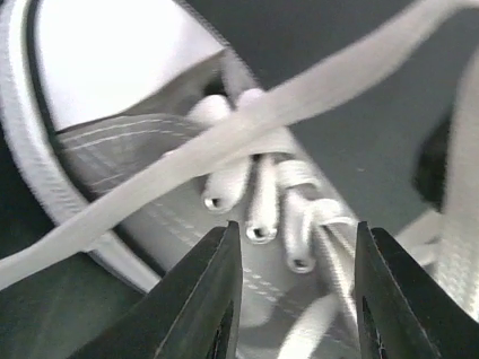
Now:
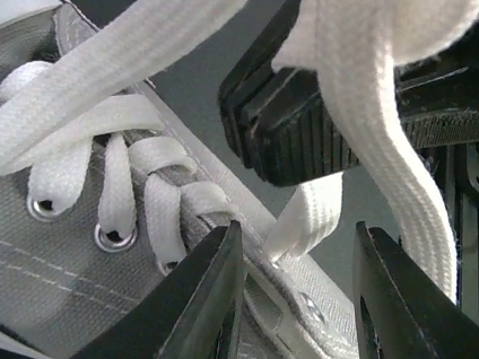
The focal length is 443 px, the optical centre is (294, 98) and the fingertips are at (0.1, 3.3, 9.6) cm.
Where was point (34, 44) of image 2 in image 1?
[209, 80]
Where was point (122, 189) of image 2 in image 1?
[267, 197]
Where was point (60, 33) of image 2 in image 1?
[225, 72]
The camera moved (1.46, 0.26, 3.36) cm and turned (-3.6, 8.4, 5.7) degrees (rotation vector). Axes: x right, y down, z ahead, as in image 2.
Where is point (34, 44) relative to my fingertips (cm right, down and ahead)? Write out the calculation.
Same point in image 1: (209, 80)
Lens distortion: small
Corrected for the turn = (209, 80) rotated by (3.6, -8.4, -5.7) degrees = (136, 63)
Parallax in x = 136 - 34 = 102 px
Pixels from centre = 136 - 294 = -158 px
Depth = (focal length * move right - pixels from centre * move ahead) / parallax = (443 * 1.46 - (-158) * 3.36) / 102 = (646.78 - (-530.88)) / 102 = 1177.66 / 102 = 11.5 cm
Right of the camera = (x - centre x) * depth / focal length = (34 - 294) * 11.5 / 443 = -6.7 cm
Down from the camera = (y - centre y) * depth / focal length = (44 - 98) * 11.5 / 443 = -1.4 cm
Offset = (right, down, depth) - fingertips = (-6.7, -1.4, 11.5) - (0.1, 3.3, 9.6) = (-6.8, -4.7, 1.9) cm
Is that point where the fingertips would close? no
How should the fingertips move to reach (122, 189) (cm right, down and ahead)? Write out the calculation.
Same point in image 1: (267, 197)
Lens distortion: small
Corrected for the turn = (267, 197) rotated by (3.6, -8.4, -5.7) degrees = (210, 175)
Parallax in x = 210 - 122 = 88 px
Pixels from centre = 210 - 294 = -84 px
Depth = (focal length * move right - pixels from centre * move ahead) / parallax = (443 * 1.46 - (-84) * 3.36) / 88 = (646.78 - (-282.24)) / 88 = 929.02 / 88 = 10.6 cm
Right of the camera = (x - centre x) * depth / focal length = (122 - 294) * 10.6 / 443 = -4.1 cm
Down from the camera = (y - centre y) * depth / focal length = (189 - 98) * 10.6 / 443 = 2.2 cm
Offset = (right, down, depth) - fingertips = (-4.1, 2.2, 10.6) - (0.1, 3.3, 9.6) = (-4.2, -1.1, 1.0) cm
Is that point where the fingertips would close? maybe
